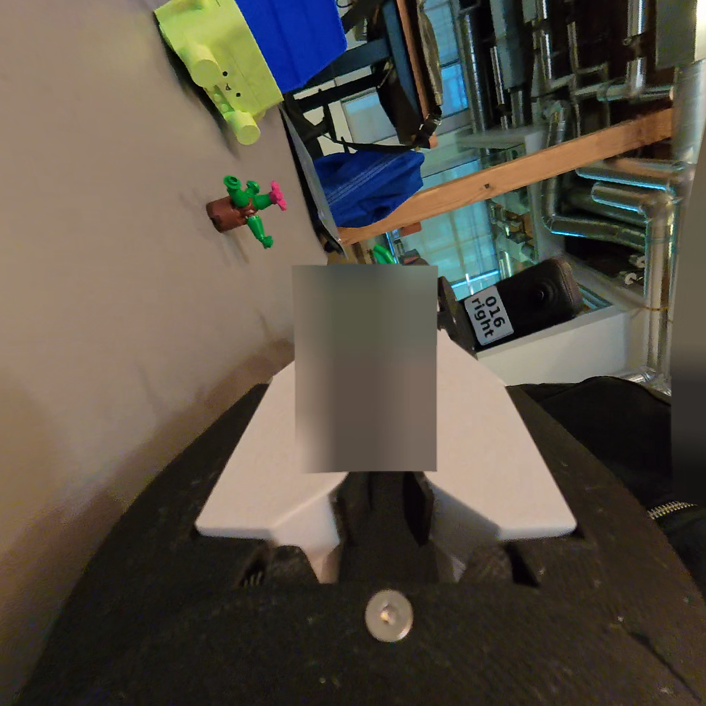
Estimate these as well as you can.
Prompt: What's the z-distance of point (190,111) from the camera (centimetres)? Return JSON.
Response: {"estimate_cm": 23}

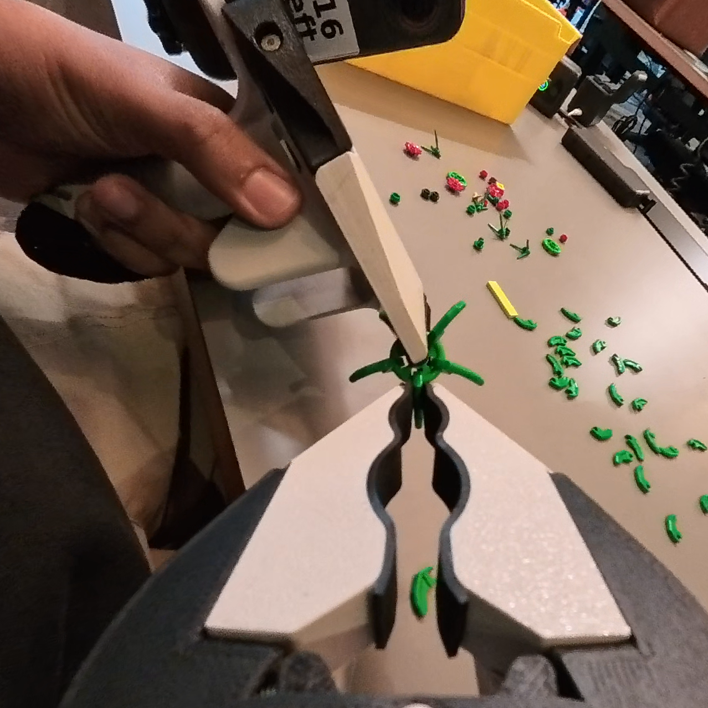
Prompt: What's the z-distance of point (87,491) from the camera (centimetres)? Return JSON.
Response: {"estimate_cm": 14}

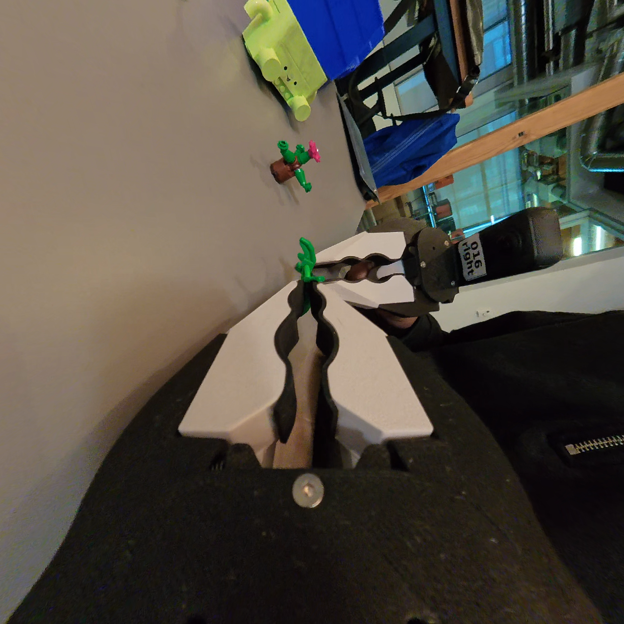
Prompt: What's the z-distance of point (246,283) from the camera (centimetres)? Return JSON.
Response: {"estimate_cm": 15}

